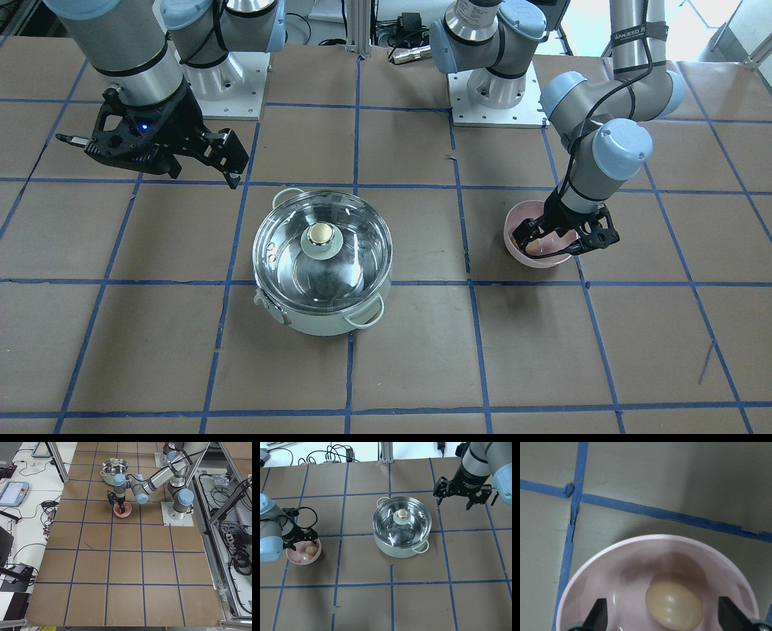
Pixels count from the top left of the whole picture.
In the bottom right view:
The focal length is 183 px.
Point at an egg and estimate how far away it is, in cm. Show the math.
Position in the image: (674, 605)
Opposite edges: (648, 588), (699, 624)
Size in the image = sqrt((699 - 648)^2 + (624 - 588)^2) = 62 px
True size ≈ 5.8 cm
Distance = focal length * true size / size in the image = 183 * 5.8 / 62 = 17.1 cm
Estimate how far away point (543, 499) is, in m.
0.189
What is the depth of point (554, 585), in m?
0.204
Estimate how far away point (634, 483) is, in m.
0.185
